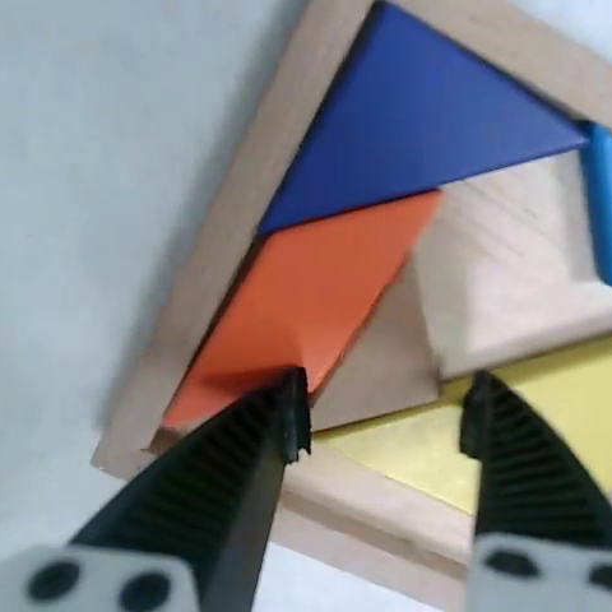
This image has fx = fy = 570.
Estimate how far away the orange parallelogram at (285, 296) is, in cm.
12.1
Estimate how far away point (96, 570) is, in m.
0.07
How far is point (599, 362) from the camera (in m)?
0.13
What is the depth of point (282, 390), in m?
0.12
